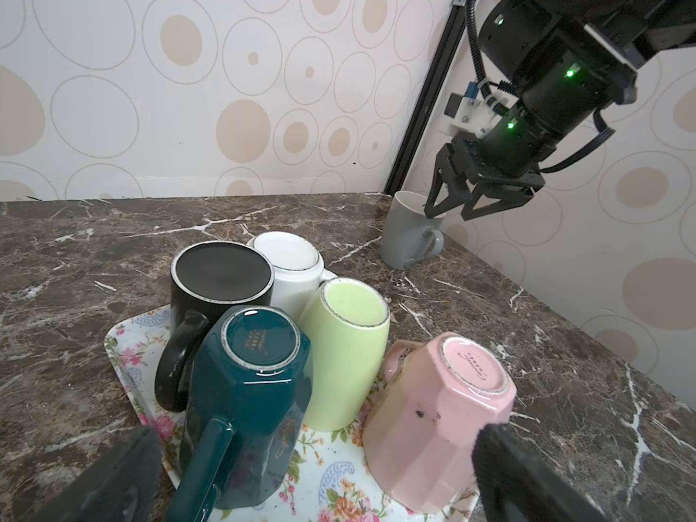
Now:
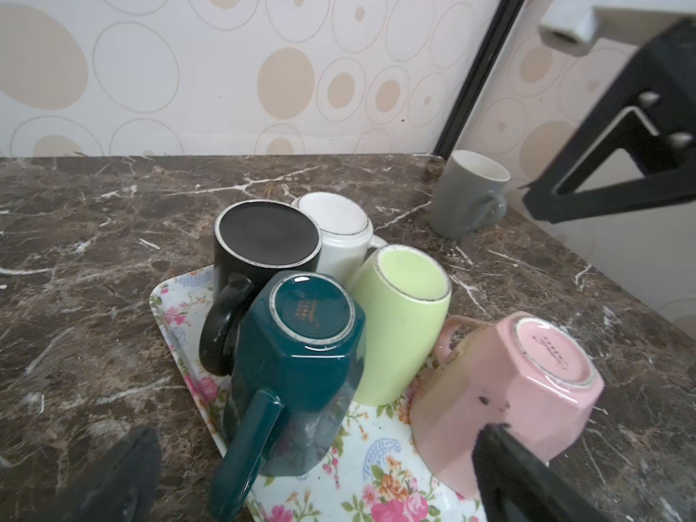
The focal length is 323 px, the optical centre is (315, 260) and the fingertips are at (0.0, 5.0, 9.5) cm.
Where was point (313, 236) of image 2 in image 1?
[265, 273]
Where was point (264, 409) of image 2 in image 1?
[217, 437]
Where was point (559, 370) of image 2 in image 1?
[479, 380]
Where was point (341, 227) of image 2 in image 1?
[293, 264]
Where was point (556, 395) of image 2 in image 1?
[476, 403]
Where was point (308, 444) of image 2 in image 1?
[263, 472]
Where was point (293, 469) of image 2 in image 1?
[250, 500]
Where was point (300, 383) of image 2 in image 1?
[251, 408]
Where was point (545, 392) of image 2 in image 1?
[466, 401]
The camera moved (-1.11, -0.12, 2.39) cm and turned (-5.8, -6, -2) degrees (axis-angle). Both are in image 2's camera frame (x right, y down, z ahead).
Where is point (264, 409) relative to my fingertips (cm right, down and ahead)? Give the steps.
In image 1: (217, 437)
Lens distortion: small, but non-square pixels can throw off triangulation
Depth ≈ 15.7 cm
Right of the camera ≈ -2.5 cm
Down from the camera ≈ 6.8 cm
From the fingertips = (right, down, depth) − fingertips = (-2.5, 6.8, 15.7) − (0.0, 5.0, 9.5) = (-2.5, 1.8, 6.2) cm
Between the fingers? no
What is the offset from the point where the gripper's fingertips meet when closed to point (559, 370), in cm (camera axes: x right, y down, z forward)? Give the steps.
In image 1: (479, 380)
Lens distortion: small
With the camera's turn undone = (479, 380) rotated by (5.8, 6, 2) degrees = (514, 356)
Shift in x = 514 − 559 = -45 px
Pixels from centre = 514 − 315 = 199 px
Depth = (focal length × move right − pixels from centre × move ahead) ÷ shift = (323 × (-1.11) − 199 × 2.39) ÷ (-45) = (-358.53 − 475.61) ÷ (-45) = -834.14 ÷ (-45) = 18.5 cm
Right of the camera ≈ 14.0 cm
Down from the camera ≈ 5.9 cm
From the fingertips = (right, down, depth) − fingertips = (14.0, 5.9, 18.5) − (0.0, 5.0, 9.5) = (14.0, 0.9, 9.0) cm
Between the fingers? no
